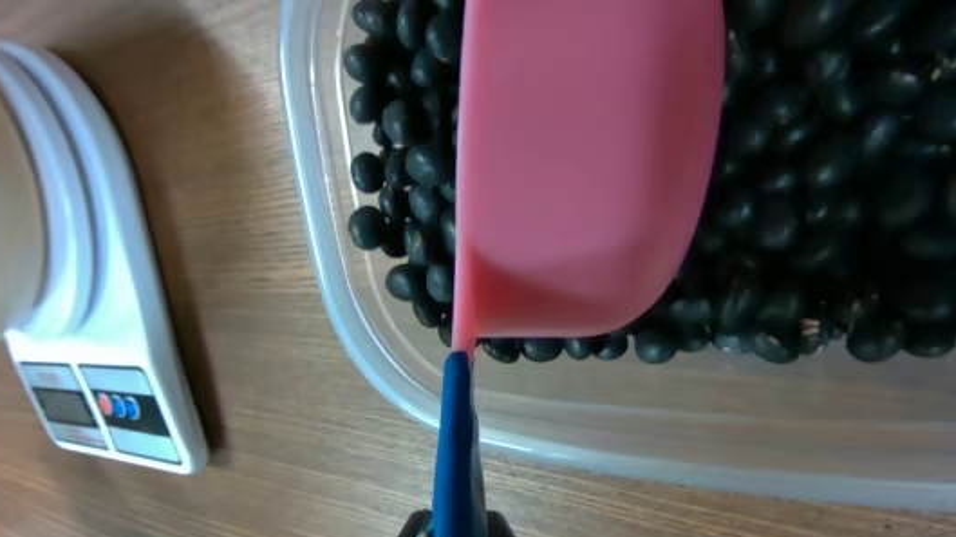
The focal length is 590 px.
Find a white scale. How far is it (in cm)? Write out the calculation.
Location: (91, 344)
Edge pixels: (11, 44), (124, 459)
Size in pixels = sqrt((124 - 11)^2 + (459 - 44)^2) = 430 px
Physical size: about 21.3 cm
Distance = focal length * physical size / size in pixels = 590 * 21.3 / 430 = 29.2 cm
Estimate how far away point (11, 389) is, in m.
0.427
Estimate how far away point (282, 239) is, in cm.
24.0
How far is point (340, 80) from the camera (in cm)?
12.4
